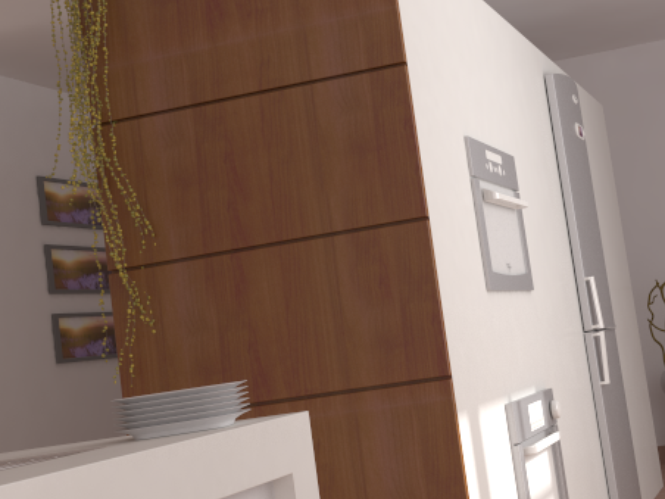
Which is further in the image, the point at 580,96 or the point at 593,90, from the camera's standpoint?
the point at 593,90

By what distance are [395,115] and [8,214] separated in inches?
143

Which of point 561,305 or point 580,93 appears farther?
point 580,93

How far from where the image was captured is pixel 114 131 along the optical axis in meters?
3.59

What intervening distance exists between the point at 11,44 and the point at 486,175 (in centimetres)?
297

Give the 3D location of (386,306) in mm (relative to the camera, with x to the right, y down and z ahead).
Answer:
(137, 144, 3305)

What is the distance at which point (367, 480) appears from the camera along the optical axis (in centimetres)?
331

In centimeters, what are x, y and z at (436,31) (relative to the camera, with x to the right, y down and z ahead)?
(29, -62, 366)

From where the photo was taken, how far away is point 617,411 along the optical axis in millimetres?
5222

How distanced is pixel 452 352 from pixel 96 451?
138 centimetres

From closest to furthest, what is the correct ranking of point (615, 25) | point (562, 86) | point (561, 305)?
1. point (561, 305)
2. point (562, 86)
3. point (615, 25)

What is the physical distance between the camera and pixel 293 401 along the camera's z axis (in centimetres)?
339

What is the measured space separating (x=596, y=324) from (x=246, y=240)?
7.09ft

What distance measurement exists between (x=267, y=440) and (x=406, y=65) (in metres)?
1.37

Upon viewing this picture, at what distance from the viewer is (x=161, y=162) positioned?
11.6ft

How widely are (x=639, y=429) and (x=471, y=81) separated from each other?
9.04ft

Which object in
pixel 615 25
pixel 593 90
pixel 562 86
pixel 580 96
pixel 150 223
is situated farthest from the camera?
pixel 593 90

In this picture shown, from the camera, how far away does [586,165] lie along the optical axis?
5446 mm

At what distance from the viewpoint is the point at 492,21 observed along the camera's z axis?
4.42 meters

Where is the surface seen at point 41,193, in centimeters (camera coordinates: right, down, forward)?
(-146, -29, 678)

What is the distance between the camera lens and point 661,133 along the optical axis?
768cm

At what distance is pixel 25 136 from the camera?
6.75 metres

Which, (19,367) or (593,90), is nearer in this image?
(19,367)
